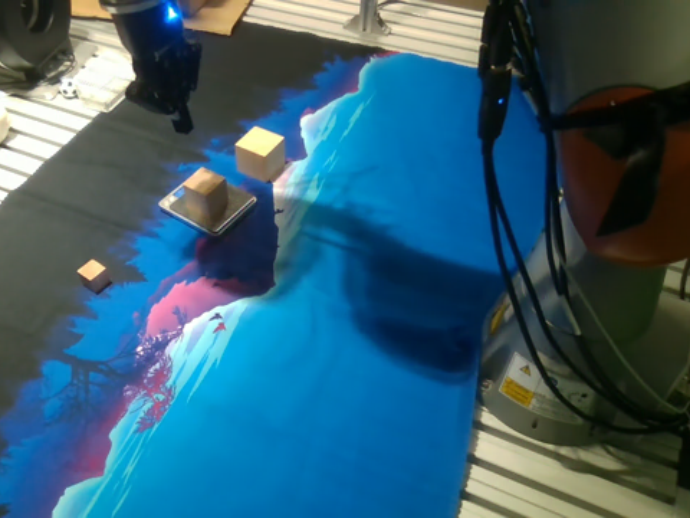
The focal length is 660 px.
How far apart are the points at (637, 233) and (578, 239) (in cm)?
4.7
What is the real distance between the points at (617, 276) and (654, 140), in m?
0.118
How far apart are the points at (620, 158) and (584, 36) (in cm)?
9.2
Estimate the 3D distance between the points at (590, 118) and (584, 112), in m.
0.006
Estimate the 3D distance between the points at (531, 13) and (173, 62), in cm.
41.8
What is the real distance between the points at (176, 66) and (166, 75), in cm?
2.6
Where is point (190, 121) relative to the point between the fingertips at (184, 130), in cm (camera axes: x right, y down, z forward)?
0.9, -0.9, -1.1
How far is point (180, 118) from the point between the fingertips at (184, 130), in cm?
2.7
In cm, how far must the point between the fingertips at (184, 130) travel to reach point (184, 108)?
3.2
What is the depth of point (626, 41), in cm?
45.7
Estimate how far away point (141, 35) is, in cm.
71.9
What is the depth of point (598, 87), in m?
0.477
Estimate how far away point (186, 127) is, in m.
0.831
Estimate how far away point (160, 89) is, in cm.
79.1
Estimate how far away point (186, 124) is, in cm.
82.9
